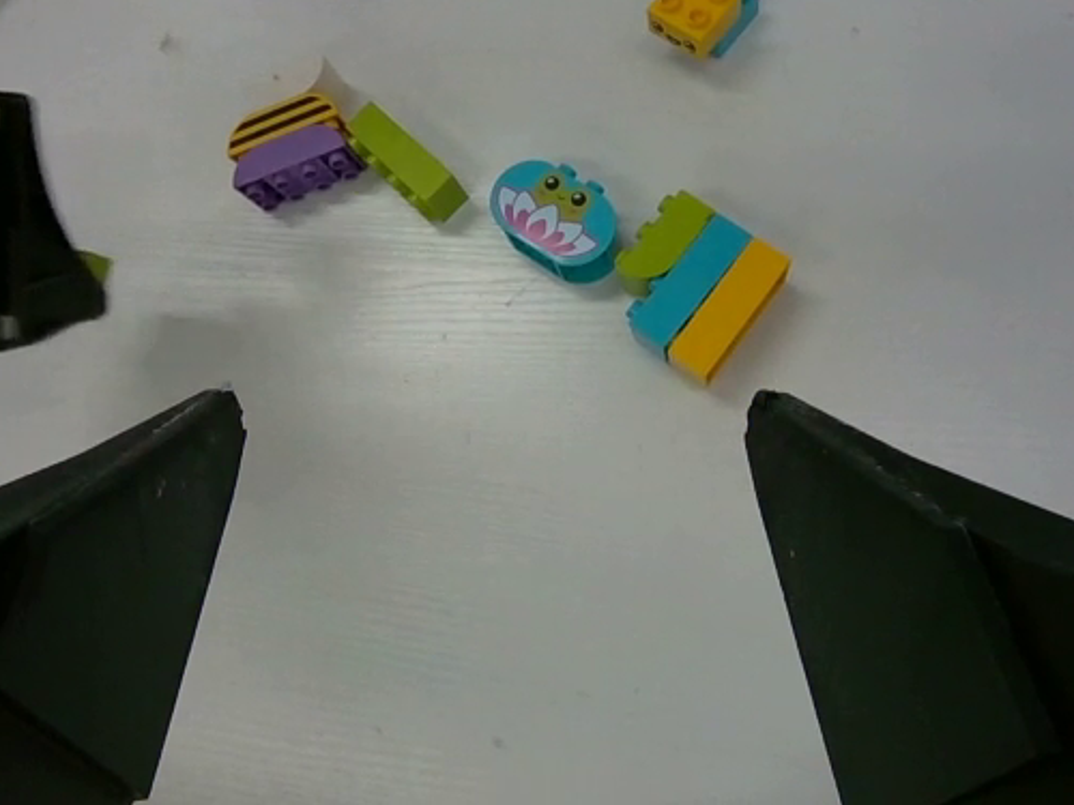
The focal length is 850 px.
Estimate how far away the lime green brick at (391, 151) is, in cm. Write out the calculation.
True span: about 6.8 cm
Endpoints: (355, 118), (454, 209)
Span in pixels = sqrt((454 - 355)^2 + (209 - 118)^2) = 134 px
Distance from the camera = focal length * true span / span in pixels = 850 * 6.8 / 134 = 43.1 cm
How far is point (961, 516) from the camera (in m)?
0.09
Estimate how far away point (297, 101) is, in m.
0.44
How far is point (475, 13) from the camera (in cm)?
46.2
